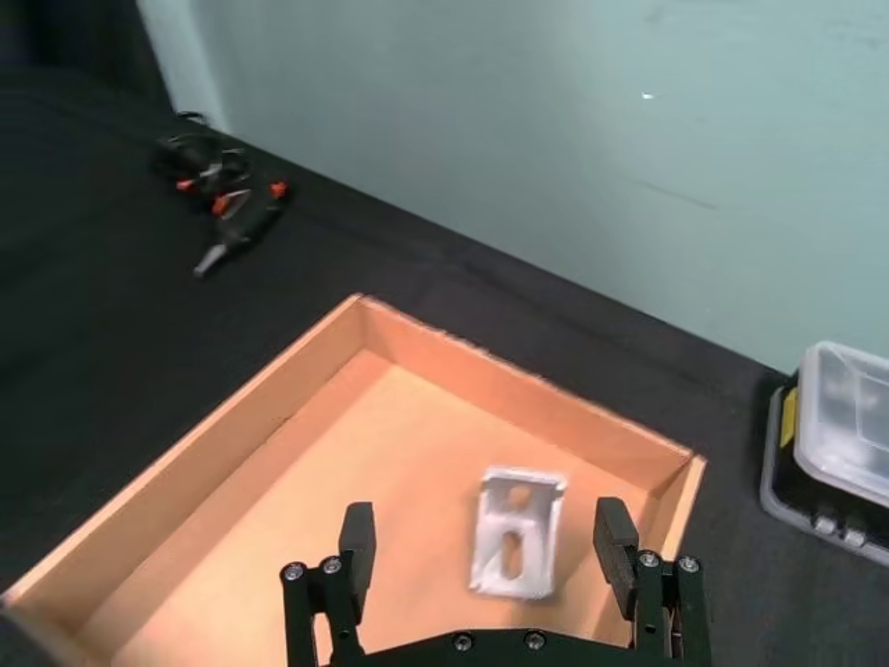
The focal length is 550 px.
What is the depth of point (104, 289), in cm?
36.4
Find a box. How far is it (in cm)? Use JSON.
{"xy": [381, 410], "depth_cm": 30.5}
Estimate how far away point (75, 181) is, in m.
0.454
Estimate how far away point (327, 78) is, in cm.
78.4
